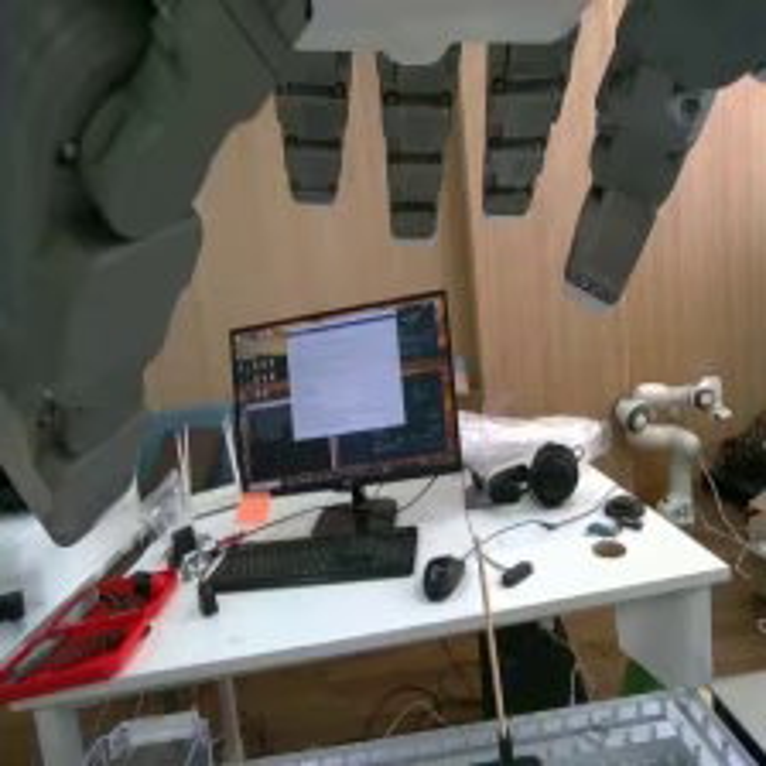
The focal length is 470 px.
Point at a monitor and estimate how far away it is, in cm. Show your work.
Position in the image: (347, 394)
Edge pixels: (237, 426), (452, 406)
Apparent size = √((452 − 237)² + (426 − 406)²) = 216 px
Real size ≈ 52.3 cm
Distance = focal length × real size / apparent size = 470 × 52.3 / 216 = 113.8 cm
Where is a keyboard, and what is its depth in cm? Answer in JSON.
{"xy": [316, 559], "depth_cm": 97.5}
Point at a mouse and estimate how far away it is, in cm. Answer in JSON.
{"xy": [442, 579], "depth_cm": 80.7}
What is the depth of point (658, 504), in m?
2.66
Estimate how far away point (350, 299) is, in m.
2.77
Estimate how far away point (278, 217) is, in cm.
272.4
